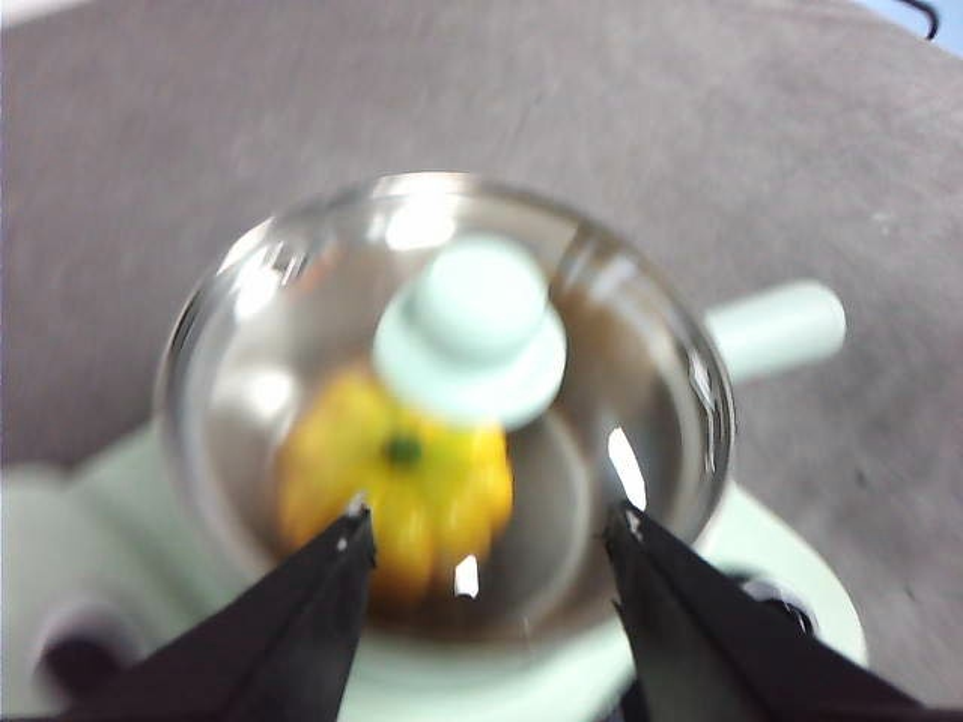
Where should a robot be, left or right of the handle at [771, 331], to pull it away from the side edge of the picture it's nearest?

left

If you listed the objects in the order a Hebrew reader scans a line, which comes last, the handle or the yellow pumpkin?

the yellow pumpkin

